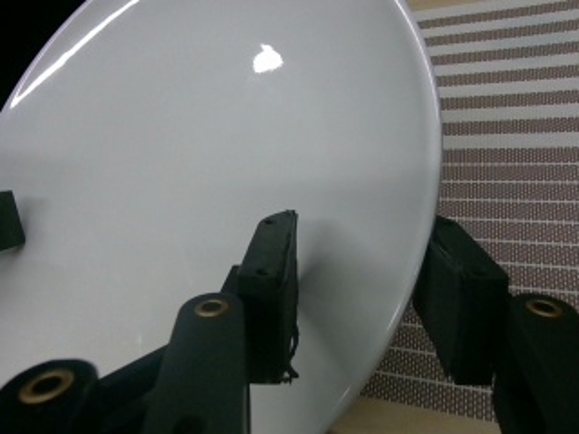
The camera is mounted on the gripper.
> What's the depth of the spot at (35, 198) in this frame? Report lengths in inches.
approx. 7 inches
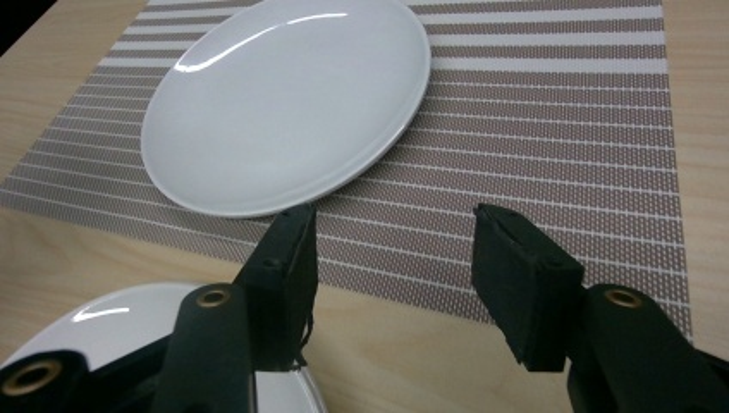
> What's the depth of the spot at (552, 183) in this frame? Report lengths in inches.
approx. 7 inches
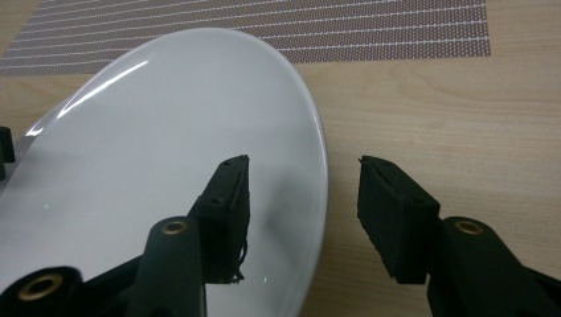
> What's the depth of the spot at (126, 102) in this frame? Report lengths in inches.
approx. 7 inches
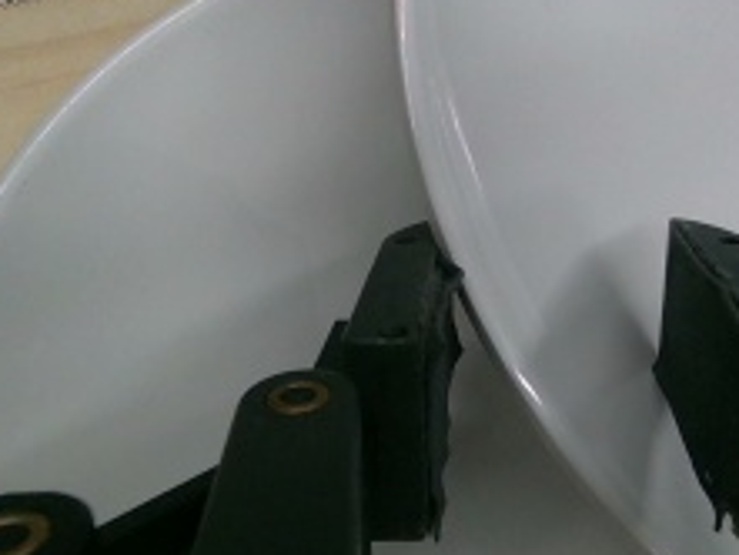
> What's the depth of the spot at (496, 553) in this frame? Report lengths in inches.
approx. 5 inches
